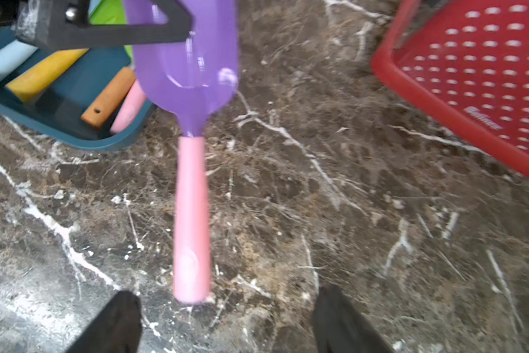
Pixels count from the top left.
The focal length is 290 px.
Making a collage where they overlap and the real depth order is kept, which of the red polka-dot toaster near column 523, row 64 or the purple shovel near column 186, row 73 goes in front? The purple shovel.
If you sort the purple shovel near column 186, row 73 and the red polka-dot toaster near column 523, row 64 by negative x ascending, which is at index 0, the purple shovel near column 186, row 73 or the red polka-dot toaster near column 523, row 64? The red polka-dot toaster.
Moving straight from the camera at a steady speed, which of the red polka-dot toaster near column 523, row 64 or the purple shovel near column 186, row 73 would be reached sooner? The purple shovel.
